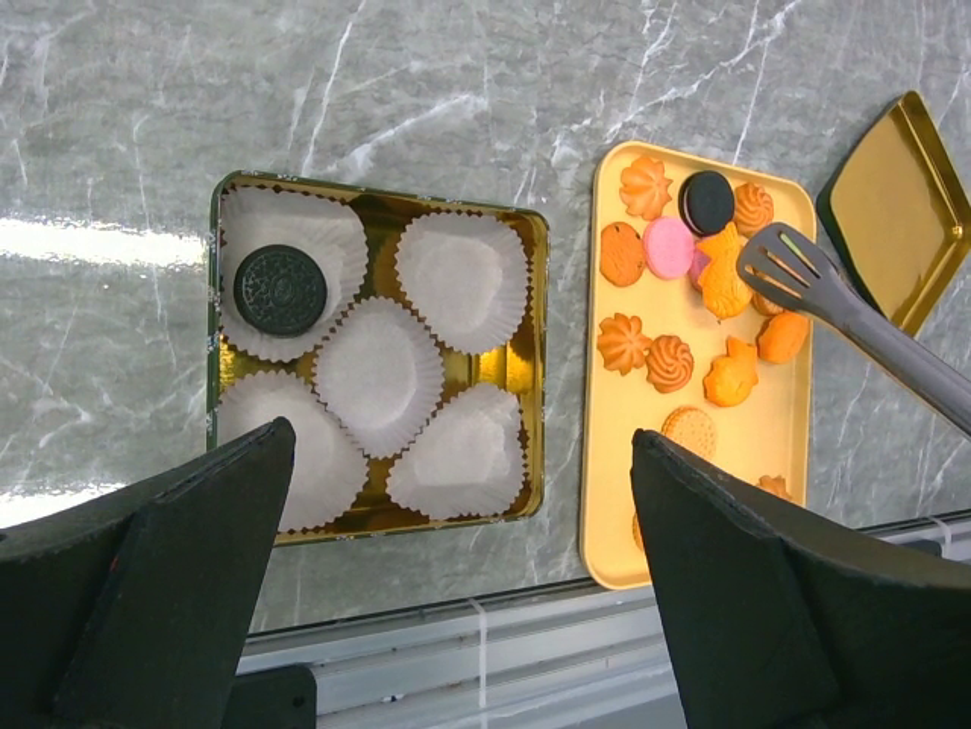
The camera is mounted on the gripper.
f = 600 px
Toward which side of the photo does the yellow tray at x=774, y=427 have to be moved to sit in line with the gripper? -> left
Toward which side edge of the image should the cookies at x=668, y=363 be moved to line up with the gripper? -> left
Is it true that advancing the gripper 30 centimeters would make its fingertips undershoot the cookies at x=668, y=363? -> No
